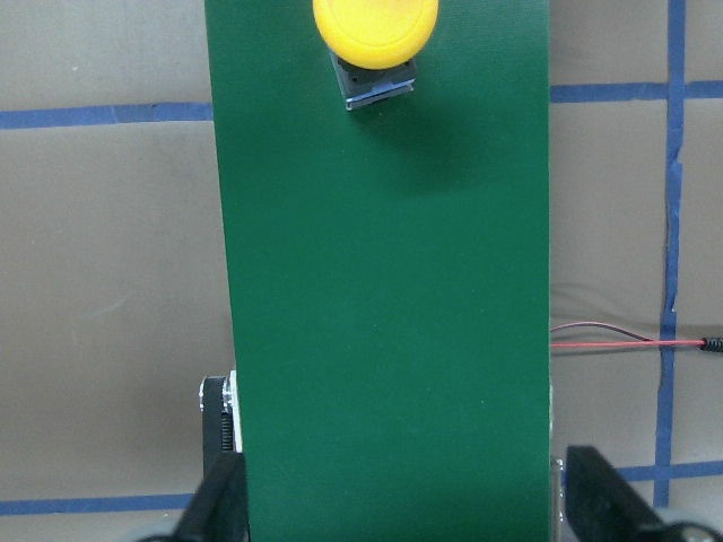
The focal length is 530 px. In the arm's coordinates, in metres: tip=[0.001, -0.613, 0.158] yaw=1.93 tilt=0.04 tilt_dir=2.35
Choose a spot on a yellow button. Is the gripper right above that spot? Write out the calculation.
Yellow button: at (375, 34)
Going straight down, the gripper lands at: (382, 375)
Offset right in the image ≈ -0.005 m
Offset up in the image ≈ 0.131 m
Image right, in the arm's axes = (cos(yaw), sin(yaw)) = (cos(1.93), sin(1.93)) = (-0.352, 0.936)
Image up, in the arm's axes = (-sin(yaw), cos(yaw)) = (-0.936, -0.352)
Move = offset right · image right + offset up · image up = -0.005 · (-0.352, 0.936) + 0.131 · (-0.936, -0.352) = (-0.121, -0.051) m
New position = tip + move = (0.001, -0.613) + (-0.121, -0.051) = (-0.120, -0.664) m
Distance to move = √((-0.121)² + (-0.051)²) = 0.131 m
Lined up (within 0.02 m)? 0.131 ≥ 0.02, so no
